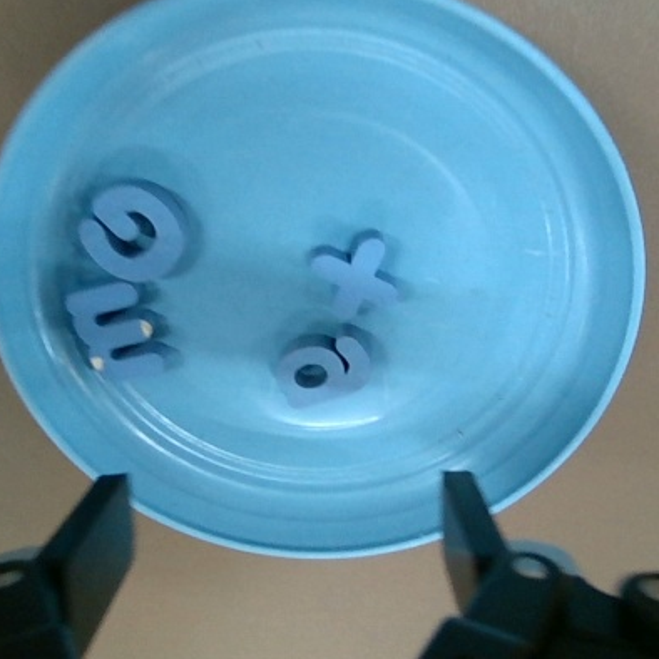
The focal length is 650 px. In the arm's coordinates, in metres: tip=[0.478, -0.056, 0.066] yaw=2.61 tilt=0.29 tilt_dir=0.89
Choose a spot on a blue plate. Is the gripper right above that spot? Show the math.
Blue plate: pixel (308, 116)
Where the gripper would land: (302, 364)
Offset right in the image: about 0.003 m
Offset up in the image: about 0.083 m
Image right, in the arm's axes = (cos(yaw), sin(yaw)) = (cos(2.61), sin(2.61)) = (-0.862, 0.507)
Image up, in the arm's axes = (-sin(yaw), cos(yaw)) = (-0.507, -0.862)
Move = offset right * image right + offset up * image up = 0.003 * (-0.862, 0.507) + 0.083 * (-0.507, -0.862) = (-0.045, -0.070) m
Target = tip + move = (0.478, -0.056) + (-0.045, -0.070) = (0.433, -0.126) m
Length of the move = sqrt((-0.045)^2 + (-0.070)^2) = 0.083 m
Lined up (within 0.02 m)? 0.083 >= 0.02, so no
